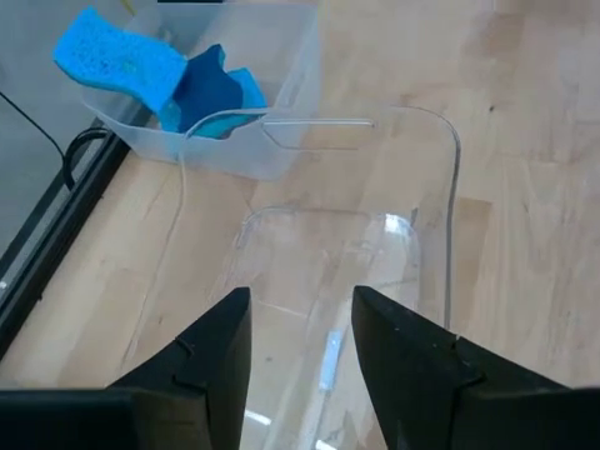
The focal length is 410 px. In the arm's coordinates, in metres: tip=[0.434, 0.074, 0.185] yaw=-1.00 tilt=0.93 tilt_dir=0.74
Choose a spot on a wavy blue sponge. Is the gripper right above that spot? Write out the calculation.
Wavy blue sponge: at (114, 60)
Where the gripper would land: (342, 407)
Error right in the picture ≈ -0.162 m
Error up in the picture ≈ 0.273 m
Picture right, in the arm's axes = (cos(yaw), sin(yaw)) = (cos(-1.00), sin(-1.00)) = (0.540, -0.841)
Picture up, in the arm's axes = (-sin(yaw), cos(yaw)) = (0.841, 0.540)
Move = error right · picture right + error up · picture up = -0.162 · (0.540, -0.841) + 0.273 · (0.841, 0.540) = (0.142, 0.284) m
Goal = tip + move = (0.434, 0.074) + (0.142, 0.284) = (0.576, 0.358) m
Distance to move = √(0.142² + 0.284²) = 0.318 m
Lined up (within 0.02 m)? 0.318 ≥ 0.02, so no
